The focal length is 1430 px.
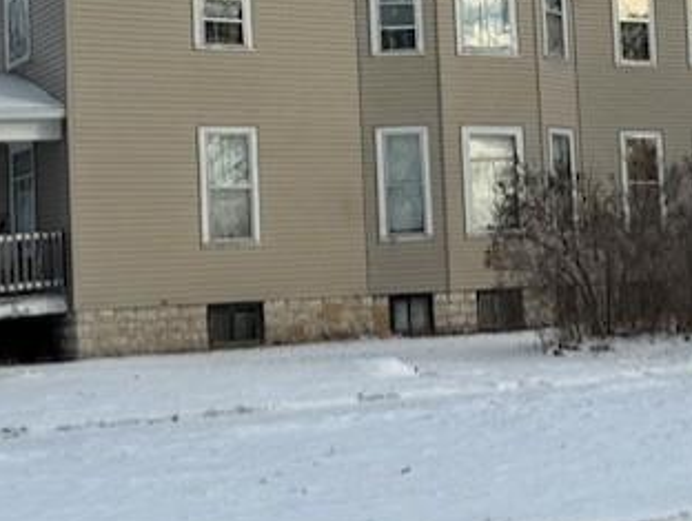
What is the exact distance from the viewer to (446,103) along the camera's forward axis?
68.1ft

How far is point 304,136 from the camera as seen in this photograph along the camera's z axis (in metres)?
20.4

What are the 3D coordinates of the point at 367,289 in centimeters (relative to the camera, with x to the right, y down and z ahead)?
(31, 41, 2077)

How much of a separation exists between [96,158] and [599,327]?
7257 millimetres

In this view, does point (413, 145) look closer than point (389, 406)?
No

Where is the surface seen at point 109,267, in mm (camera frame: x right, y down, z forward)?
(-3088, 81, 18964)

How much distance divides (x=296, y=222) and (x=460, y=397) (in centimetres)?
844

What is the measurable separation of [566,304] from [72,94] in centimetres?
735

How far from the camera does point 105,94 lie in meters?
19.0

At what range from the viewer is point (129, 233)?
19.1m

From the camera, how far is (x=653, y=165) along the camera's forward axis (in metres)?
23.2

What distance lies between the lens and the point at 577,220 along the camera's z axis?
50.5 feet

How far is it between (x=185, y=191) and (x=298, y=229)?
1.76 m

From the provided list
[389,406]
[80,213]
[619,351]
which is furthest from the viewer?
[80,213]

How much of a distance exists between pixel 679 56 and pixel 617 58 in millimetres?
1292

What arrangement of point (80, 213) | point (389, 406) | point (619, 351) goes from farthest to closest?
point (80, 213) → point (619, 351) → point (389, 406)

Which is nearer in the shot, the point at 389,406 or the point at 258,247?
the point at 389,406

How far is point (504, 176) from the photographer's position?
68.1ft

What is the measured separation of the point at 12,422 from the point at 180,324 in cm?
775

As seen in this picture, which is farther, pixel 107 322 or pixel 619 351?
pixel 107 322

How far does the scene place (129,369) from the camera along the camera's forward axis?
1645cm

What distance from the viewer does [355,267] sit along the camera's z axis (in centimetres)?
2072

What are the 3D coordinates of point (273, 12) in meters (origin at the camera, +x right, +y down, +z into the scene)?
(-1.02, -3.51, 20.14)
